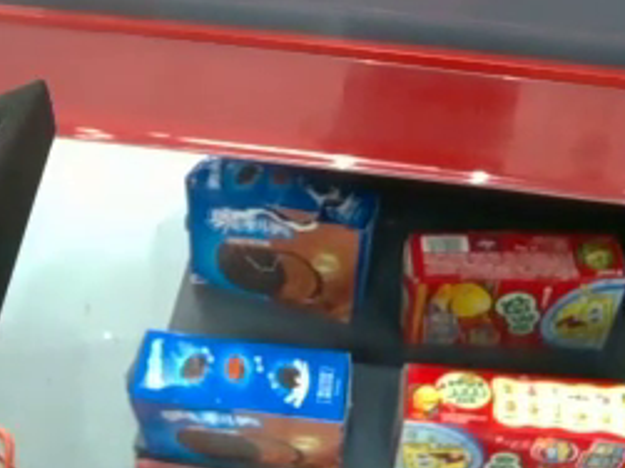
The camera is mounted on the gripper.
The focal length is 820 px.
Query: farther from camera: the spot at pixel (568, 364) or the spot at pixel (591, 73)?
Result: the spot at pixel (568, 364)
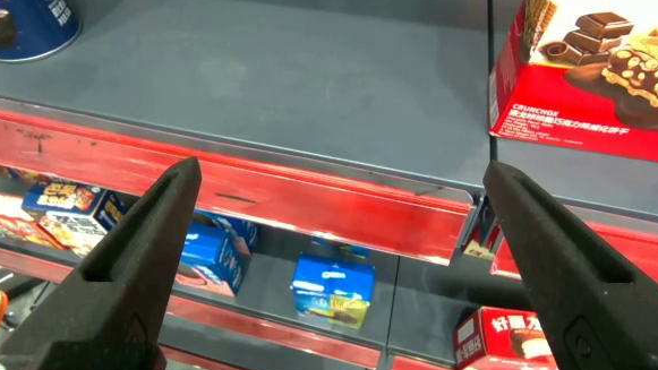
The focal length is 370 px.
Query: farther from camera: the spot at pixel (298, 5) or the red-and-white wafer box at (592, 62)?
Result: the spot at pixel (298, 5)
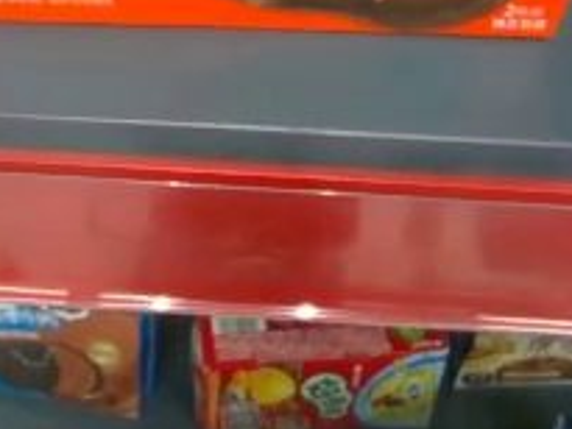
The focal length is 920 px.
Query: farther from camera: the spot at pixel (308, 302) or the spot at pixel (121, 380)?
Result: the spot at pixel (121, 380)
